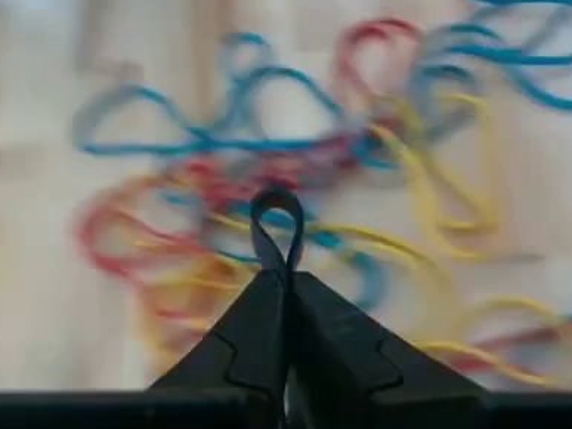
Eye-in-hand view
What is the depth value of the surface at (x=457, y=65)?
224 millimetres
What's the depth to the surface at (x=491, y=99)?
213 millimetres
Let me know the depth of the surface at (x=312, y=324).
82 millimetres
Is the surface at (x=395, y=127) further back in the scene than the surface at (x=197, y=62)?
no
The surface at (x=145, y=308) and the surface at (x=42, y=52): how much farther off is the second one?
86 millimetres
what is distance between the surface at (x=145, y=308) and the surface at (x=42, y=52)
183 millimetres
